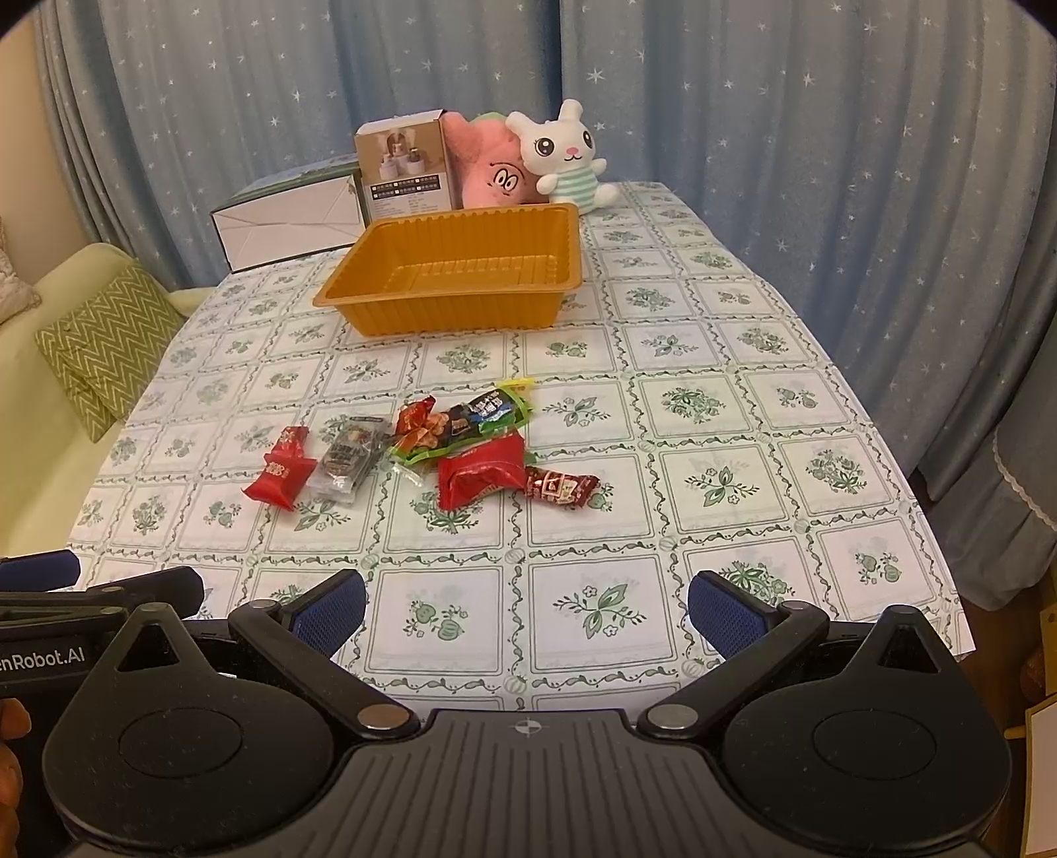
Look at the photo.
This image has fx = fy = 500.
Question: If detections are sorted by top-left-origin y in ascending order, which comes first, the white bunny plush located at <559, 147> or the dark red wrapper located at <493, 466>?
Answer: The white bunny plush.

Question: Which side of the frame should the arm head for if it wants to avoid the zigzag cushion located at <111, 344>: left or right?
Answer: Right.

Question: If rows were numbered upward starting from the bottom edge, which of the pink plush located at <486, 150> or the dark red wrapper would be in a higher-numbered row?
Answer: The pink plush.

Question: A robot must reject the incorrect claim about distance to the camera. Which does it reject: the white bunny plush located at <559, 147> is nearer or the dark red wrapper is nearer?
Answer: The white bunny plush is nearer.

